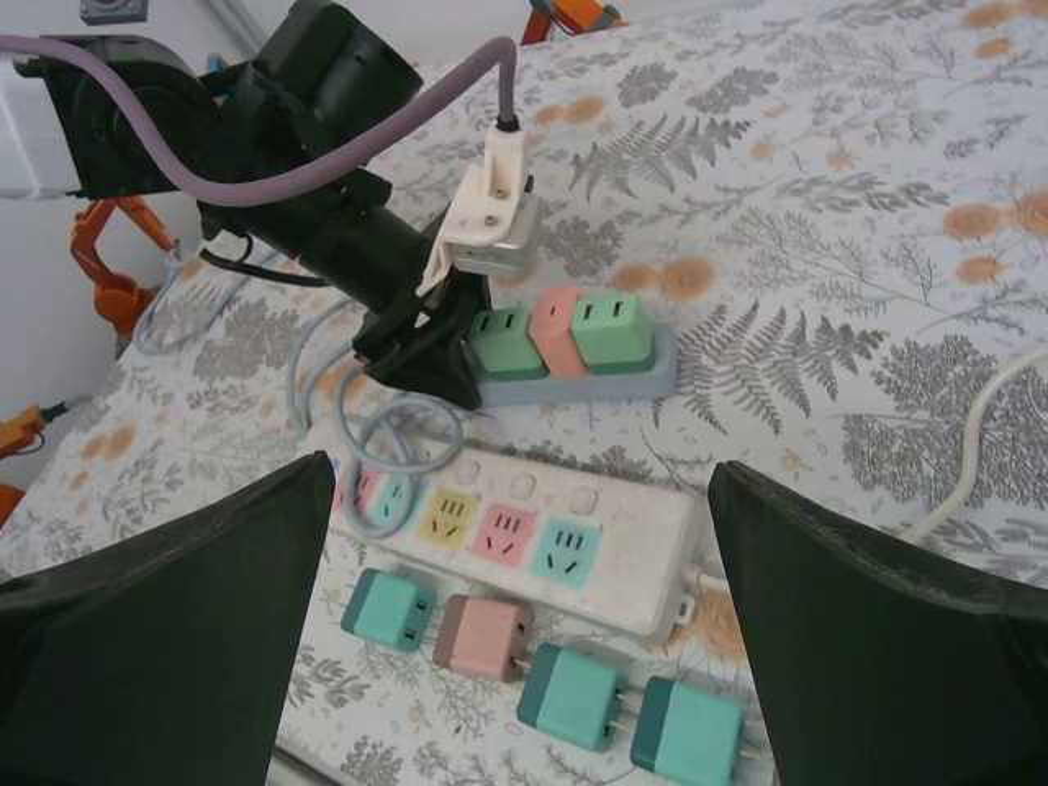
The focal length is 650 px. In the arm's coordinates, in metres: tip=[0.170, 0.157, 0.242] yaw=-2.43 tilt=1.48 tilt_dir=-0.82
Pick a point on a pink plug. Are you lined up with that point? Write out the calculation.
Pink plug: at (551, 318)
Where the gripper would land, going straight down: (715, 666)
Offset right in the picture: about -0.055 m
Offset up in the picture: about 0.193 m
Picture right, in the arm's axes = (cos(yaw), sin(yaw)) = (cos(-2.43), sin(-2.43)) = (-0.757, -0.653)
Picture up, in the arm's axes = (-sin(yaw), cos(yaw)) = (0.653, -0.757)
Move = offset right * picture right + offset up * picture up = -0.055 * (-0.757, -0.653) + 0.193 * (0.653, -0.757) = (0.168, -0.110) m
New position = tip + move = (0.170, 0.157) + (0.168, -0.110) = (0.338, 0.047) m
Distance to move = sqrt(0.168^2 + (-0.110)^2) = 0.201 m
Lined up (within 0.02 m)? 0.201 >= 0.02, so no
